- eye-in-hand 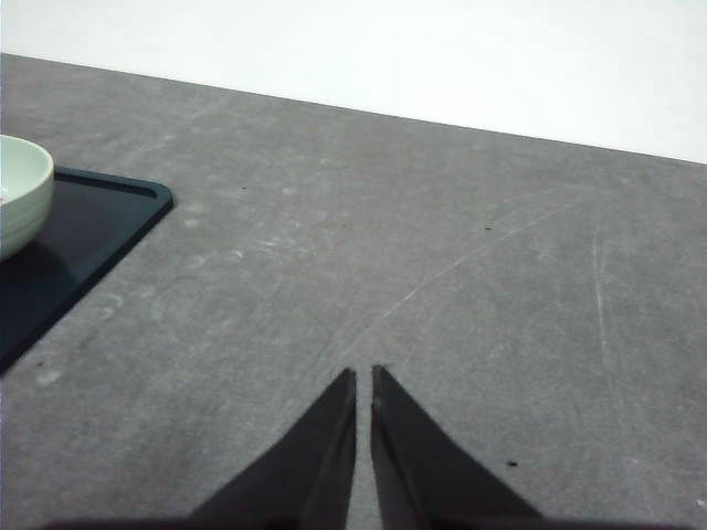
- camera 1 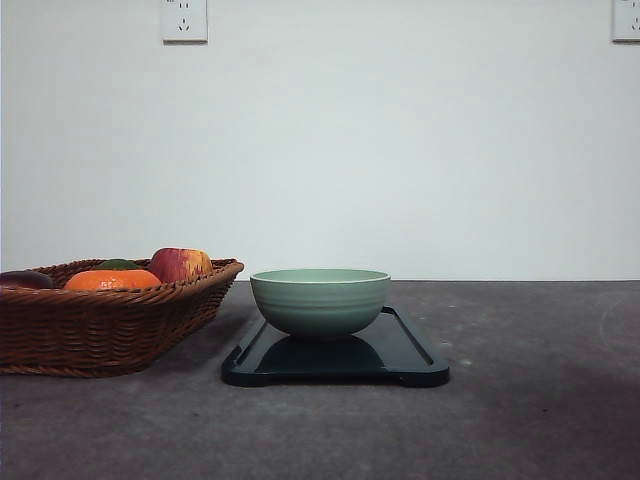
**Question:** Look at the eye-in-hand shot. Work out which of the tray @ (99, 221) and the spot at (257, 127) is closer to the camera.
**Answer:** the tray @ (99, 221)

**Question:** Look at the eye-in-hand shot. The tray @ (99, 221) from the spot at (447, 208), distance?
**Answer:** 29.9 cm

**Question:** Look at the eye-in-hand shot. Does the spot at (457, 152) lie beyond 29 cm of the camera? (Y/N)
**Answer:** Y

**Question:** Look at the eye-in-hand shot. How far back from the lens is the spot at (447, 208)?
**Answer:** 48.1 cm

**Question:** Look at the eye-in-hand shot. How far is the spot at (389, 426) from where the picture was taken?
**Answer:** 9.3 cm

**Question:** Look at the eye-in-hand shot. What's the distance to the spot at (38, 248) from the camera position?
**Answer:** 34.1 cm

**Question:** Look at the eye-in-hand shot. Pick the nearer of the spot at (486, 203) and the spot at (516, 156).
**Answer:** the spot at (486, 203)

